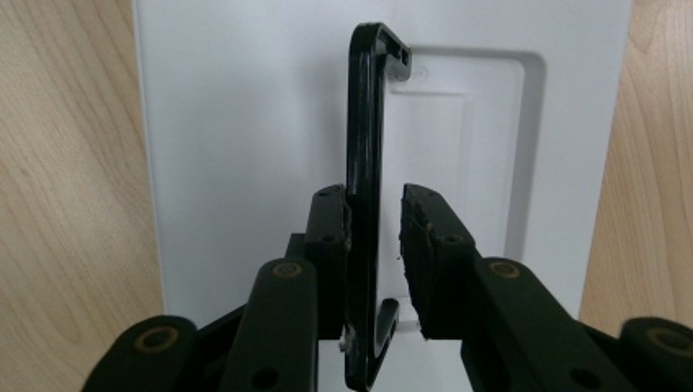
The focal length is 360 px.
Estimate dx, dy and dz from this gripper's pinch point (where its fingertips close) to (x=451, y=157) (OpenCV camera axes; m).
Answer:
(0.031, -0.021, 0.022)

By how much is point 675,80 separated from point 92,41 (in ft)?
0.834

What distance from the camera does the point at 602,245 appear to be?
0.183 metres

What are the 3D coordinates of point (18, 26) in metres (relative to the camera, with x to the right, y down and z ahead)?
(-0.118, -0.061, 0.128)

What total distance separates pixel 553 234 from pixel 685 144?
0.100 metres

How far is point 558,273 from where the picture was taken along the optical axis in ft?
0.490

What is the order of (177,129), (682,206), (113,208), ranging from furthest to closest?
(682,206) > (113,208) > (177,129)

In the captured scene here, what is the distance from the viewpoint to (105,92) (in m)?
0.136

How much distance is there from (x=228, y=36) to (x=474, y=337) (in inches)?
4.30

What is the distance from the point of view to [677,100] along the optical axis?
0.170 meters

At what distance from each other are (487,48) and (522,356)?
10.9cm

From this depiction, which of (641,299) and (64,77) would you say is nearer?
(64,77)

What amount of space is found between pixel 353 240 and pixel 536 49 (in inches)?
4.05

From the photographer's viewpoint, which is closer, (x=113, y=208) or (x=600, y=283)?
(x=113, y=208)

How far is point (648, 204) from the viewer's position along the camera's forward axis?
181 mm

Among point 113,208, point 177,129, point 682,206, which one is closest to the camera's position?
point 177,129

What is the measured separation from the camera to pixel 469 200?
140 millimetres

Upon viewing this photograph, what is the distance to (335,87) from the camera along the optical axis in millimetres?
120

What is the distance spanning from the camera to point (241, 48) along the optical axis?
0.114m

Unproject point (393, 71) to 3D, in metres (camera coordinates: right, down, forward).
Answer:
(0.012, -0.033, 0.093)

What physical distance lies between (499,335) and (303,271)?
0.036m

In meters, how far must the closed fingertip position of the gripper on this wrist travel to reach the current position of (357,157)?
0.038

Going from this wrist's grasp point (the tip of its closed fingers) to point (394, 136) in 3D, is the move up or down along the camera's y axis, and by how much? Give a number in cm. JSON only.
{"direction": "up", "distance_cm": 2.8}

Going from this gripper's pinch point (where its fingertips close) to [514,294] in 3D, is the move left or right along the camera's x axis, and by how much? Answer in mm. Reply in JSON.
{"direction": "right", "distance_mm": 21}

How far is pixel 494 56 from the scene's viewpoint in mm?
128

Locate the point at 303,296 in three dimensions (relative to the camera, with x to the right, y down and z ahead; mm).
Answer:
(-7, 18, 62)

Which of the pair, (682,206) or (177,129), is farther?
(682,206)
